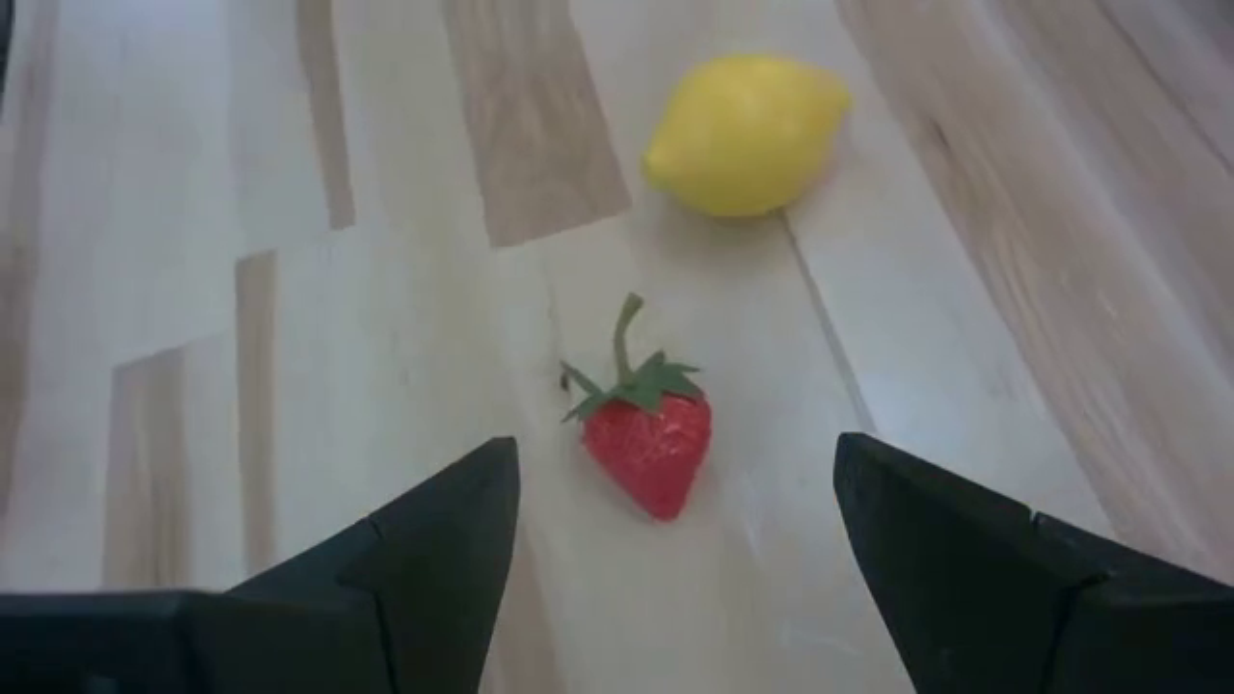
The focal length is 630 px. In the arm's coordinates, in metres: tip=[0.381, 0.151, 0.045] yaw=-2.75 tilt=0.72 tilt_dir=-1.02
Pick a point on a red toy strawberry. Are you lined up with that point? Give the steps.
Red toy strawberry: pixel (644, 417)
Going straight down, the gripper lands at: (688, 493)
Error right in the picture ≈ -0.009 m
Error up in the picture ≈ 0.017 m
Picture right, in the arm's axes = (cos(yaw), sin(yaw)) = (cos(-2.75), sin(-2.75)) = (-0.924, -0.382)
Picture up, in the arm's axes = (-sin(yaw), cos(yaw)) = (0.382, -0.924)
Move = error right × picture right + error up × picture up = -0.009 × (-0.924, -0.382) + 0.017 × (0.382, -0.924) = (0.015, -0.012) m
New position = tip + move = (0.381, 0.151) + (0.015, -0.012) = (0.396, 0.139) m
Length of the move = √(0.015² + (-0.012)²) = 0.019 m
Lined up (within 0.02 m)? 0.019 < 0.02, so yes
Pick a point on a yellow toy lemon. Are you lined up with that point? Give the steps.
Yellow toy lemon: pixel (739, 153)
Going straight down, the gripper lands at: (688, 493)
Error right in the picture ≈ 0.017 m
Error up in the picture ≈ 0.082 m
Picture right, in the arm's axes = (cos(yaw), sin(yaw)) = (cos(-2.75), sin(-2.75)) = (-0.924, -0.382)
Picture up, in the arm's axes = (-sin(yaw), cos(yaw)) = (0.382, -0.924)
Move = error right × picture right + error up × picture up = 0.017 × (-0.924, -0.382) + 0.082 × (0.382, -0.924) = (0.016, -0.082) m
New position = tip + move = (0.381, 0.151) + (0.016, -0.082) = (0.397, 0.069) m
Length of the move = √(0.016² + (-0.082)²) = 0.084 m
Lined up (within 0.02 m)? 0.084 ≥ 0.02, so no
